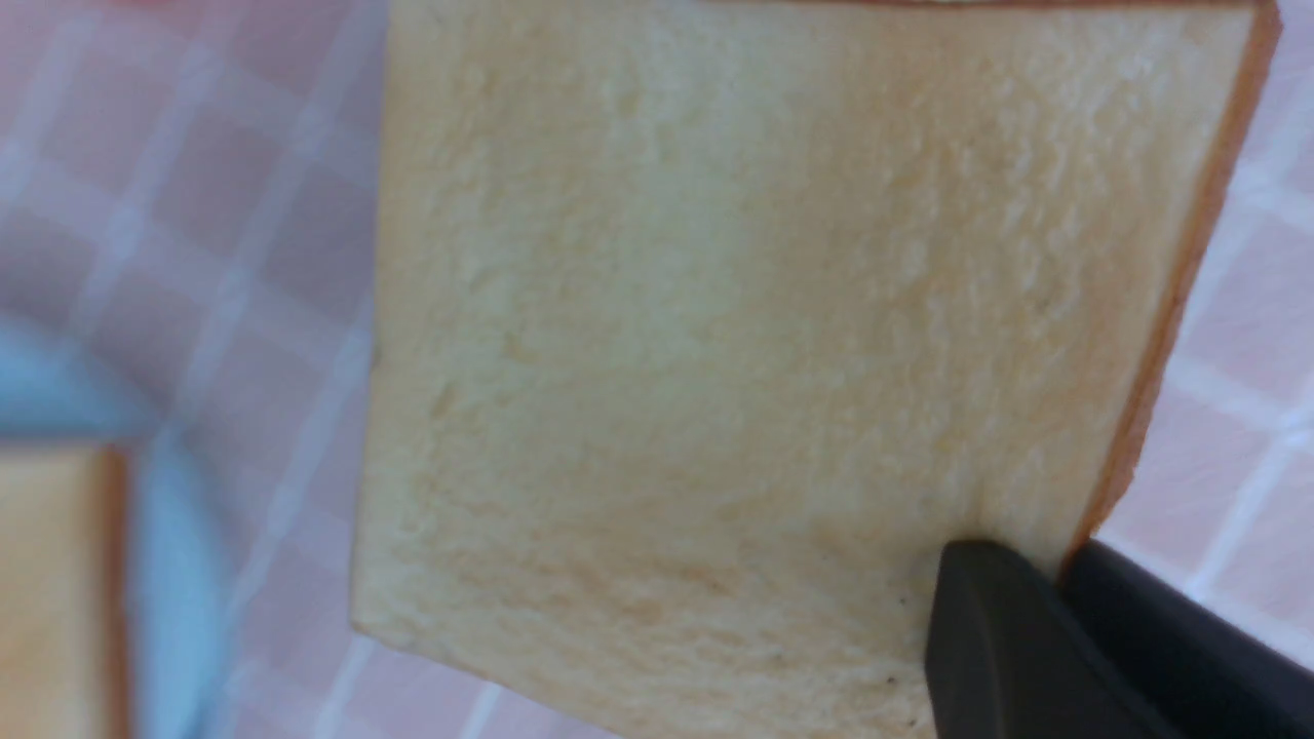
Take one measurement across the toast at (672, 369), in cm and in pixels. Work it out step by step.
Actual span ≈ 9.6 cm
Edge pixels: (373, 369), (1162, 369)
Apparent span = 1162 - 373 = 789 px
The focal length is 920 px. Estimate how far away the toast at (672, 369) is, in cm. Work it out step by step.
Distance = focal length × actual span / apparent span = 920 × 9.6 / 789 = 11.2 cm
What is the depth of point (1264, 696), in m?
0.083
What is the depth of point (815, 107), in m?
0.110
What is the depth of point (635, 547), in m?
0.119
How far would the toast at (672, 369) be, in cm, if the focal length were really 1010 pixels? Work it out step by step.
Distance = focal length × actual span / apparent span = 1010 × 9.6 / 789 = 12.3 cm
